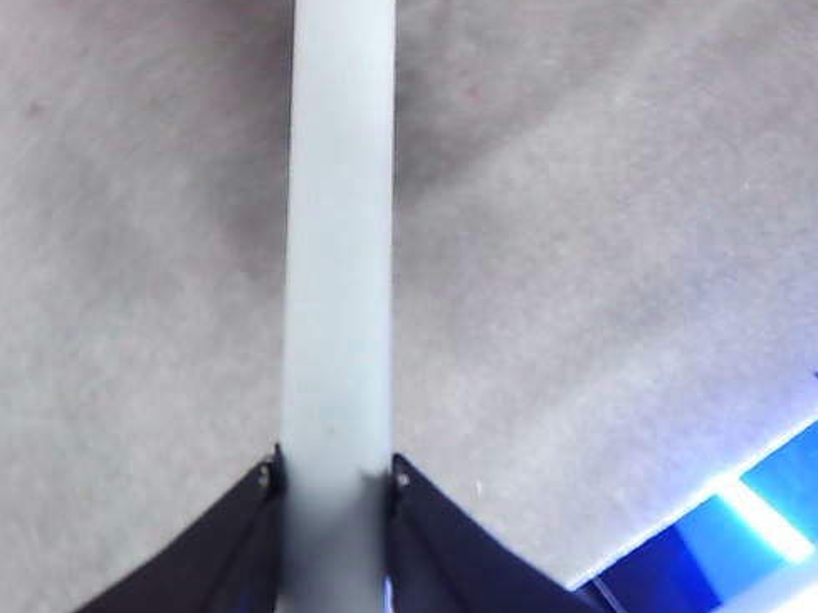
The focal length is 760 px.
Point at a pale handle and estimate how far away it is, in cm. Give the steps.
Location: (338, 209)
Opposite edges: (284, 324), (390, 326)
Span in pixels = √((390 − 284)² + (326 − 324)²) = 106 px
Physical span ≈ 1.6 cm
Distance = focal length × physical span ÷ span in pixels = 760 × 1.6 ÷ 106 = 11.5 cm
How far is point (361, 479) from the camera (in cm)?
11.5
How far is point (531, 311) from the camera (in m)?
0.246
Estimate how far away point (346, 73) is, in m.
0.118
